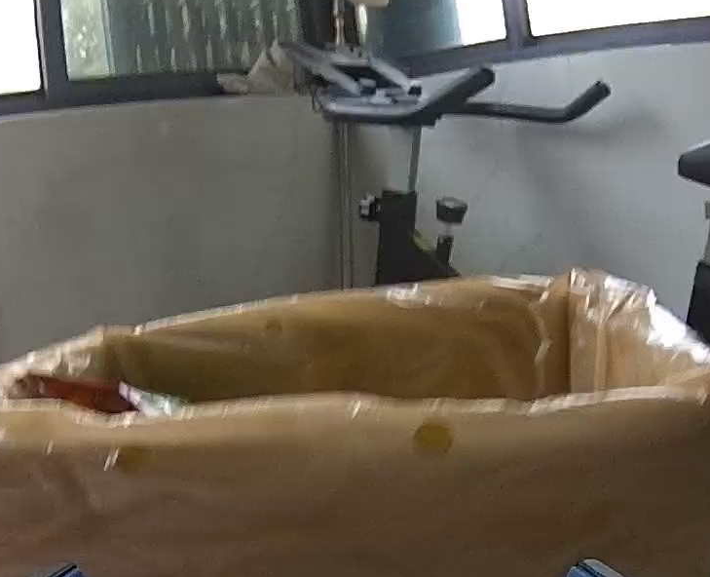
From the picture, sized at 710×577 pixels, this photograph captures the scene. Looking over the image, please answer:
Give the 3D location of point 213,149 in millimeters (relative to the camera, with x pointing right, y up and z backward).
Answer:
(-301, 305, -1539)

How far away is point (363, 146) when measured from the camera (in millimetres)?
1730

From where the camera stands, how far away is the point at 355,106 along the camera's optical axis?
3.692 ft

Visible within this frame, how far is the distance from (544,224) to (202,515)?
133.8 cm

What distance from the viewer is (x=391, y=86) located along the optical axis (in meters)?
1.38

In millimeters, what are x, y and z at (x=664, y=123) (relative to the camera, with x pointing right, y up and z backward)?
(566, 319, -1237)

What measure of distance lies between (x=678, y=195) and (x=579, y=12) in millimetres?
520

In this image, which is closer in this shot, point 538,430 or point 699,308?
point 538,430

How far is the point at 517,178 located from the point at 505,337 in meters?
1.16

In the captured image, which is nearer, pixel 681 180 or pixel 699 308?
pixel 699 308

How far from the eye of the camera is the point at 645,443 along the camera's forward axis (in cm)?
19.2

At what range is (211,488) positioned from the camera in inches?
8.26

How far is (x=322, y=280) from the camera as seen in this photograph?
177.4 cm

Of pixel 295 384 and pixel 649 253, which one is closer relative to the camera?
pixel 295 384

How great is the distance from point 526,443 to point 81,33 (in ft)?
5.34

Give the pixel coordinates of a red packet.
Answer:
(78, 388)

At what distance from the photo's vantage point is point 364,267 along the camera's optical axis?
1734 millimetres

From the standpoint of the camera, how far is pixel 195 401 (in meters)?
0.43
